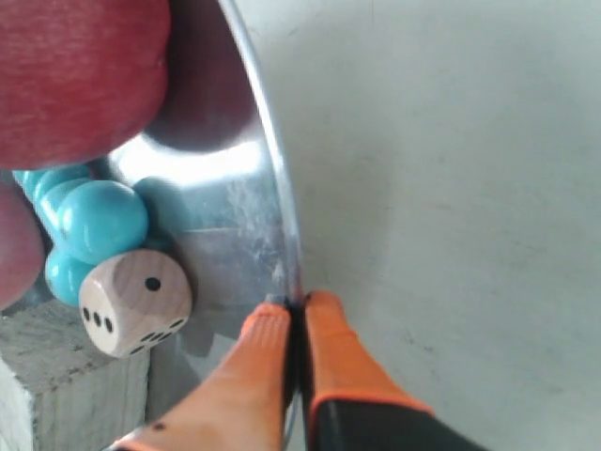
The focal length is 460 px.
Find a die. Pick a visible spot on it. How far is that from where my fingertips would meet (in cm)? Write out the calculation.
Where the fingertips would meet: pixel (297, 329), depth ≈ 12.0 cm
Die: pixel (136, 295), depth ≈ 15.2 cm
Ahead = object depth - fingertip depth = 15.2 - 12.0 = 3.2 cm
Right of the fingertips ≈ -5.3 cm
Down from the fingertips ≈ -0.3 cm
Total distance = √(ahead² + right² + down²) = √(3.2² + (-5.3)² + (-0.3)²) = 6.2 cm
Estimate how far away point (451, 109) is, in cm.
16.5
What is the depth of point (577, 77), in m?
0.139
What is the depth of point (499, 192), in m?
0.155
